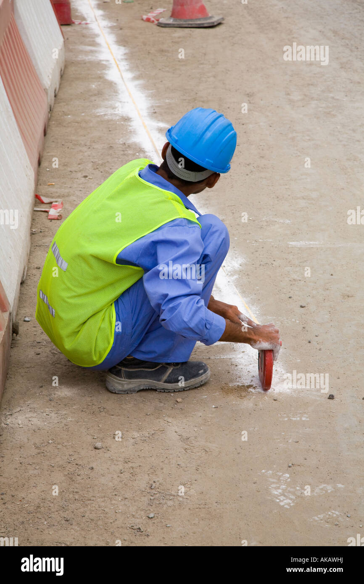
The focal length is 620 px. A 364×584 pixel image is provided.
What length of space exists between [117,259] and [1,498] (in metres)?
1.11

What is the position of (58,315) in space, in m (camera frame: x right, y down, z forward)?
(-0.59, 0.11, 2.97)

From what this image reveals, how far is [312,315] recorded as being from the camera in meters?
3.94

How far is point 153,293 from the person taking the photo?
2.67m

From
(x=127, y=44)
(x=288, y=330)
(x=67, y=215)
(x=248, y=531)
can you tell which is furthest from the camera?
(x=127, y=44)

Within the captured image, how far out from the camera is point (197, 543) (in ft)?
7.79

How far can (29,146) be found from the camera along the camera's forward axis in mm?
5254

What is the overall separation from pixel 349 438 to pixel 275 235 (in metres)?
2.24

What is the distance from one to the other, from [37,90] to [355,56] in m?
4.75

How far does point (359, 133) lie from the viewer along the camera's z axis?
656 cm

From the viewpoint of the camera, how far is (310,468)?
2779 millimetres

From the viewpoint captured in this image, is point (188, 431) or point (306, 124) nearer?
point (188, 431)

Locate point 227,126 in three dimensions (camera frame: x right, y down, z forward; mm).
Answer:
(209, -756, 2852)

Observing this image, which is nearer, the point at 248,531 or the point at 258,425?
the point at 248,531

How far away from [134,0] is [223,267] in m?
9.61

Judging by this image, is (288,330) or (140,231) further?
(288,330)

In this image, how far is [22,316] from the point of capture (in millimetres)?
3869

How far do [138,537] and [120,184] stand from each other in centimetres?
153

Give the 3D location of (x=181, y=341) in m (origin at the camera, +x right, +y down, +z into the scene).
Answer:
(0.00, 0.25, 3.18)

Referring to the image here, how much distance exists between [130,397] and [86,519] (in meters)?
0.82

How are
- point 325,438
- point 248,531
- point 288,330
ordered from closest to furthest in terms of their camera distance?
point 248,531 < point 325,438 < point 288,330

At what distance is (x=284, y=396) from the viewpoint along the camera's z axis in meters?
3.27

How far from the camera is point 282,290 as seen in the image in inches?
165
